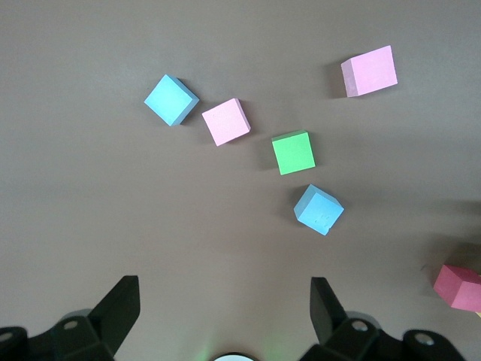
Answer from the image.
If this photo were rotated 180 degrees, which would then sit nearer the top edge, the pink block located at x=370, y=71 or the green block located at x=293, y=150? Answer: the green block
If the picture were gradually cropped from its left side, which of the pink block located at x=370, y=71 or the green block located at x=293, y=150 would survive longer? Answer: the pink block
If this photo were printed and then turned round through a full circle, which side would the pink block located at x=370, y=71 be on, right or left? Answer: right
If you push the green block located at x=293, y=150 sideways from its left side, as seen from the camera, does it move away from the gripper or toward the gripper? Answer: away from the gripper
